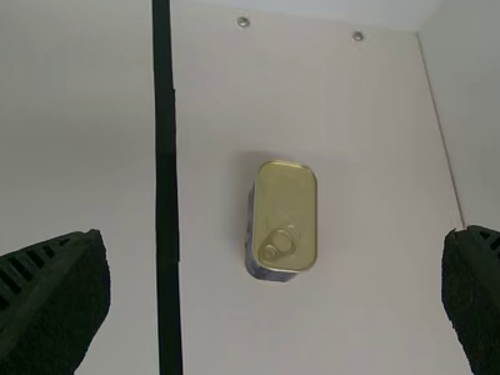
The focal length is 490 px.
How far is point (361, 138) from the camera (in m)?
0.538
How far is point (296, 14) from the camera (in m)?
0.575
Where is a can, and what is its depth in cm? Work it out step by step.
Position in the image: (280, 230)
Endpoints: (247, 219), (315, 222)
Size in the image = √((315 - 247)² + (222 - 219)²) = 68 px
True size ≈ 5.8 cm
Depth = focal length × true size / size in the image = 490 × 5.8 / 68 = 41.8 cm
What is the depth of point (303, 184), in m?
0.439
